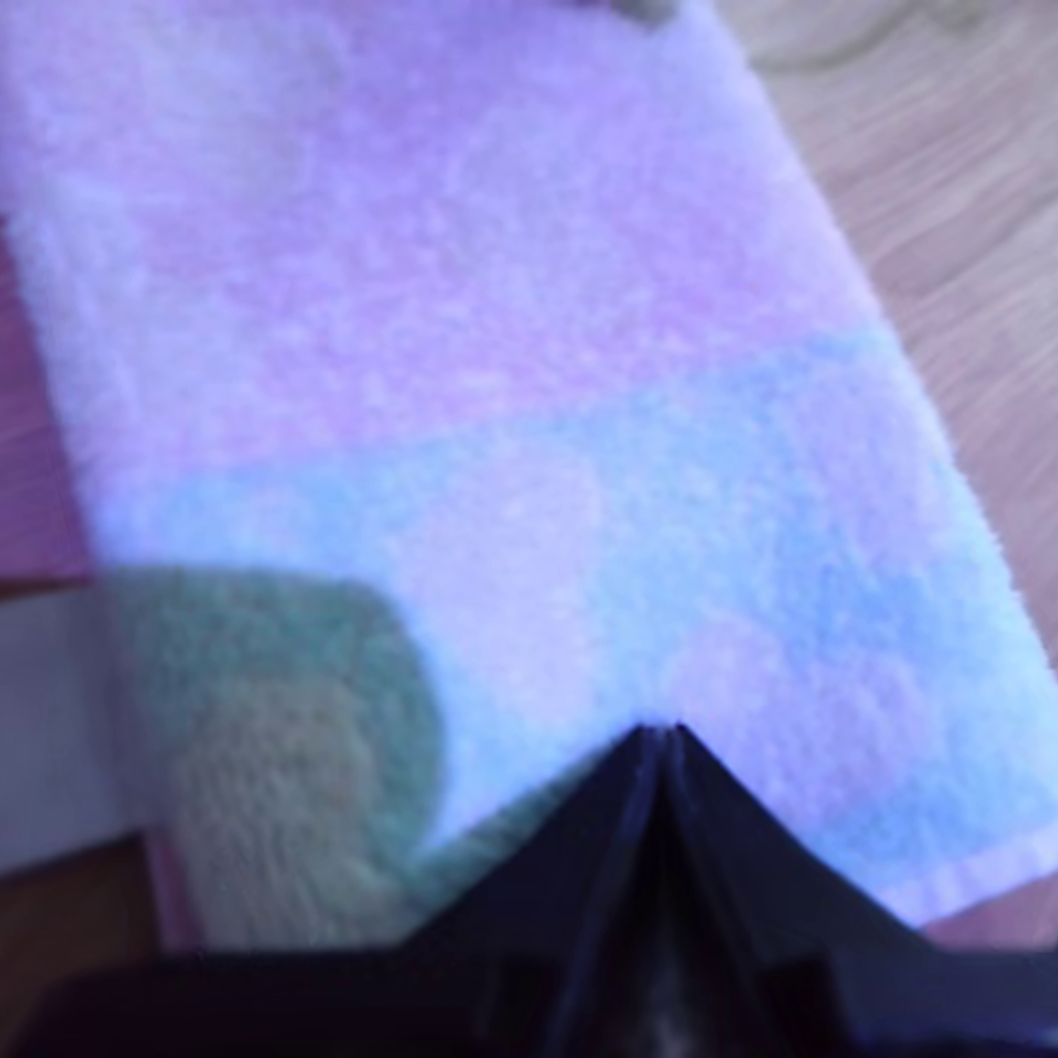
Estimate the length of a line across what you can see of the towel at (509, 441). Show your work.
True size ≈ 12.6 cm
Opposite edges: (94, 545), (898, 344)
Size in pixels = √((898 - 94)² + (545 - 344)²) = 829 px
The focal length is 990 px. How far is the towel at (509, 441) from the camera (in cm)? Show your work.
Distance from the camera = focal length · true size / size in pixels = 990 · 12.6 / 829 = 15.0 cm
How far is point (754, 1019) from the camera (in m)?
0.08
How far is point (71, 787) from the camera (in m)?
0.11
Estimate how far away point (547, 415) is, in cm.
14.6
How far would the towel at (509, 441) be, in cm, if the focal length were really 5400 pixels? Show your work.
Distance from the camera = focal length · true size / size in pixels = 5400 · 12.6 / 829 = 82.1 cm
